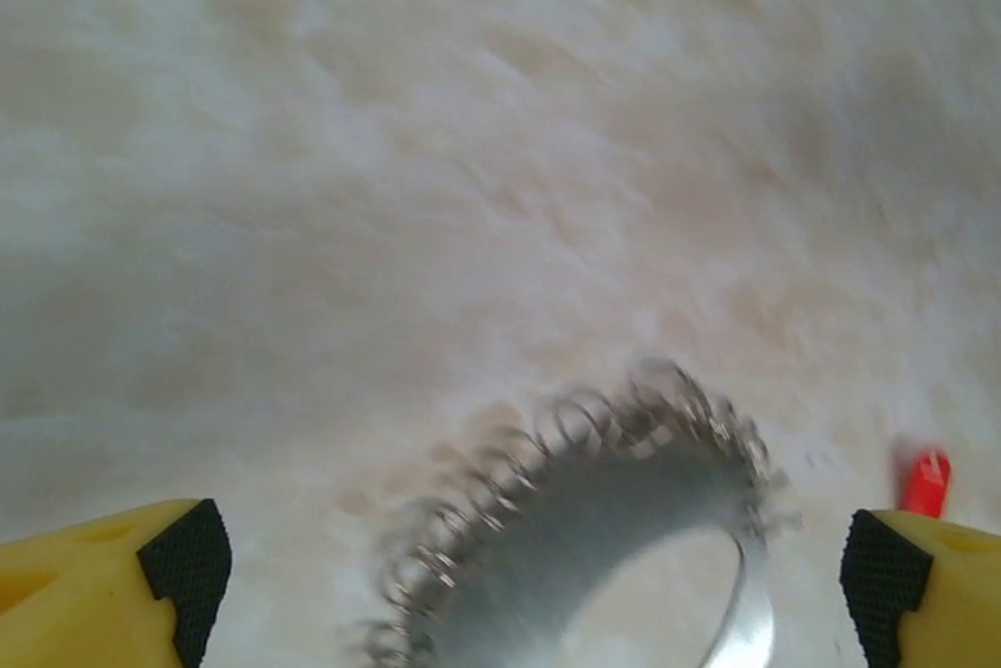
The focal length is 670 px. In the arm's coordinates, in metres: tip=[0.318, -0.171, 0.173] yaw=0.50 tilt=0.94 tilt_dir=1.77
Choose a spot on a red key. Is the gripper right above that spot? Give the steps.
Red key: pixel (923, 480)
Going straight down, the gripper lands at: (365, 571)
Offset right in the picture ~ 0.255 m
Offset up in the picture ~ 0.043 m
Picture right, in the arm's axes = (cos(yaw), sin(yaw)) = (cos(0.50), sin(0.50)) = (0.878, 0.479)
Picture up, in the arm's axes = (-sin(yaw), cos(yaw)) = (-0.479, 0.878)
Move = offset right * picture right + offset up * picture up = 0.255 * (0.878, 0.479) + 0.043 * (-0.479, 0.878) = (0.203, 0.160) m
New position = tip + move = (0.318, -0.171) + (0.203, 0.160) = (0.521, -0.011) m
Distance to move = sqrt(0.203**2 + 0.160**2) = 0.258 m
Lined up (within 0.02 m)? 0.258 >= 0.02, so no
